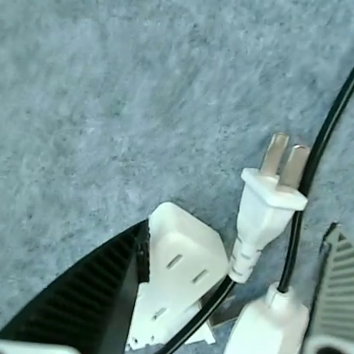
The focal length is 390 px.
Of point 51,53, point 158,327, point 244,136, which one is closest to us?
point 51,53

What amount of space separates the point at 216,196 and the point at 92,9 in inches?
2.94

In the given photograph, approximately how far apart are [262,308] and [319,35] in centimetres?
10.6

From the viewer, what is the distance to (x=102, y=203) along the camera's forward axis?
0.138m

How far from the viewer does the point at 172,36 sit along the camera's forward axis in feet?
0.377

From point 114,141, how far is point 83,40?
0.033 m

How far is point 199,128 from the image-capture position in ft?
0.425

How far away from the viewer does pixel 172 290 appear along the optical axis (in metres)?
0.144

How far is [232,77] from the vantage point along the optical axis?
123mm

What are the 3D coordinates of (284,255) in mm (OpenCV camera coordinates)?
(44, 32, 161)

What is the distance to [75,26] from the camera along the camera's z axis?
110mm

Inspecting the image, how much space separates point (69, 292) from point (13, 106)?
2.35 inches

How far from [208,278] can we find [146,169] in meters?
0.047

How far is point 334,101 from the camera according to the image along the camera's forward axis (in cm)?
13.2

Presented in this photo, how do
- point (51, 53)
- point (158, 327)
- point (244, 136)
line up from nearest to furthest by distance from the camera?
point (51, 53) → point (244, 136) → point (158, 327)

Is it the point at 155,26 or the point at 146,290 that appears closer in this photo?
the point at 155,26

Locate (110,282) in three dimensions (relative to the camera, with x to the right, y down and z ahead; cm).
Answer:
(-1.8, 2.8, 10.3)

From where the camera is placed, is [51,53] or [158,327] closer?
[51,53]

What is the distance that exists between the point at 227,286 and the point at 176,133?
0.214 feet

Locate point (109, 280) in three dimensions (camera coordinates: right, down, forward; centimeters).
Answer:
(-1.8, 2.8, 10.4)

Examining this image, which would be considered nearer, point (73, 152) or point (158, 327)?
point (73, 152)

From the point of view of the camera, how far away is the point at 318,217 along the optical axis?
155 mm

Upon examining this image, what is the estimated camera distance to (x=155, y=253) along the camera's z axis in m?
0.132
